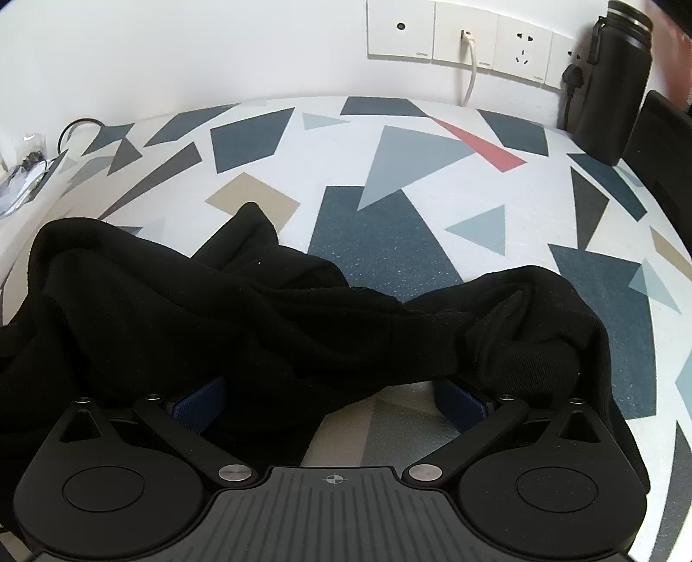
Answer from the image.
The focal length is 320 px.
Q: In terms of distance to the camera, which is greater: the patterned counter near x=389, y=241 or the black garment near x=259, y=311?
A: the patterned counter
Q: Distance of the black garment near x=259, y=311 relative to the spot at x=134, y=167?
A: Around 34 cm, point to point.
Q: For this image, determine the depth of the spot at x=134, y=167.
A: The camera is 32 cm from the spot at x=134, y=167.
